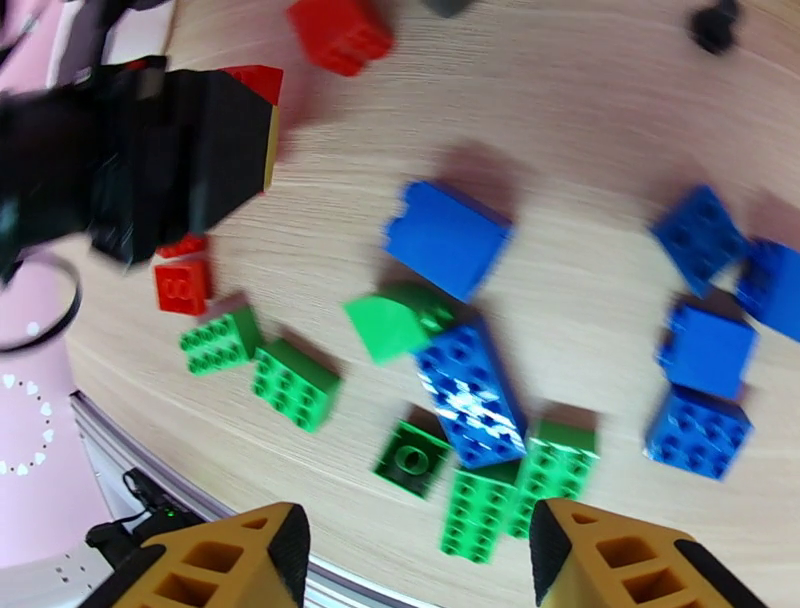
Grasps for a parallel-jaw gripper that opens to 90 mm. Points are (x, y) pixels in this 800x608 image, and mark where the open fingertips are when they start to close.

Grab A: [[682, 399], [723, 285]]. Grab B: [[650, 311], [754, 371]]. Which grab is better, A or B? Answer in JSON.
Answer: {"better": "B", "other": "blocked"}

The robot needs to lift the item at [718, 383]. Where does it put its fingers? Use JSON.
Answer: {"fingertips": [[648, 318], [754, 369]]}

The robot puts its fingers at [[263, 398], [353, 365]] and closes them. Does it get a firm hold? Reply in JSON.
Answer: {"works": true}

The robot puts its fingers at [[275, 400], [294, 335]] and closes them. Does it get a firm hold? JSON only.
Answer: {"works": true}

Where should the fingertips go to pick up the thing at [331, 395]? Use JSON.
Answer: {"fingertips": [[284, 424], [314, 325]]}

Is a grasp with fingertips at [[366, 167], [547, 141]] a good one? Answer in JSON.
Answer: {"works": false, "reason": "slips"}

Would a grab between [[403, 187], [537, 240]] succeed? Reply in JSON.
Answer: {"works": true}

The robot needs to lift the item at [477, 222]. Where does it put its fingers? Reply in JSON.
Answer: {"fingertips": [[369, 198], [541, 295]]}

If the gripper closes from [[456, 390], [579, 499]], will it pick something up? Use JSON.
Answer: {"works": false, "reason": "finger_hits_object"}

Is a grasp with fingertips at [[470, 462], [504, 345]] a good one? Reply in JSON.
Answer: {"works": false, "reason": "too_narrow"}

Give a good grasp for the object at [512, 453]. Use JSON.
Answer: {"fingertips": [[423, 417], [555, 397]]}

